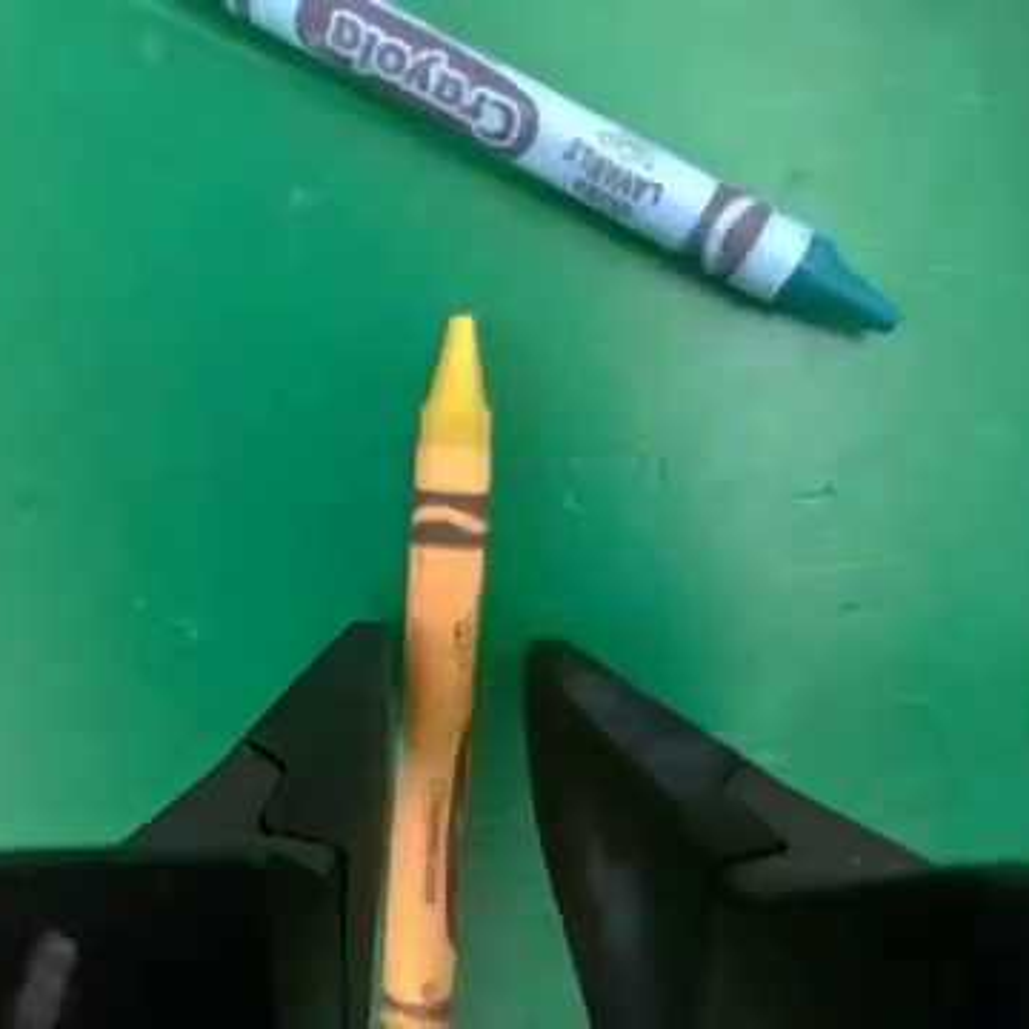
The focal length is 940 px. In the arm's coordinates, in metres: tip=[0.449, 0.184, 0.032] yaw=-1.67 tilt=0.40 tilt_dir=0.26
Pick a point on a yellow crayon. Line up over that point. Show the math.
Yellow crayon: pixel (444, 573)
Going straight down, the gripper lands at: (478, 677)
Offset right in the image ≈ -0.003 m
Offset up in the image ≈ 0.013 m
Image right, in the arm's axes = (cos(yaw), sin(yaw)) = (cos(-1.67), sin(-1.67)) = (-0.099, -0.995)
Image up, in the arm's axes = (-sin(yaw), cos(yaw)) = (0.995, -0.099)
Move = offset right × image right + offset up × image up = -0.003 × (-0.099, -0.995) + 0.013 × (0.995, -0.099) = (0.013, 0.002) m
Goal = tip + move = (0.449, 0.184) + (0.013, 0.002) = (0.462, 0.186) m
Length of the move = √(0.013² + 0.002²) = 0.013 m
Lined up before the move (within 0.02 m)? 0.013 < 0.02, so yes
